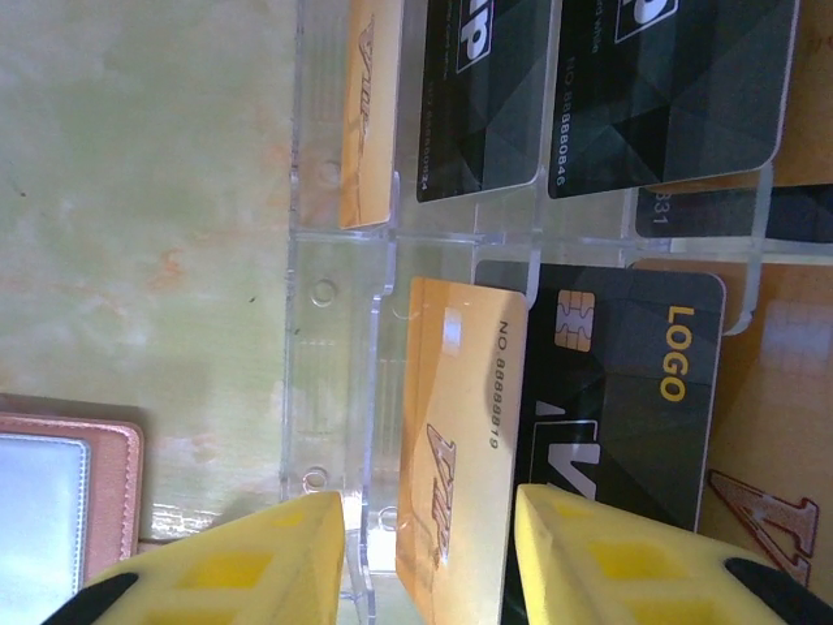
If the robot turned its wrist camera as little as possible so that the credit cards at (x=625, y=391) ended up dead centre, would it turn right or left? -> right
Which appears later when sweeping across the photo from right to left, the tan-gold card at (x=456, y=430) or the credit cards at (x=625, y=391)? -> the tan-gold card
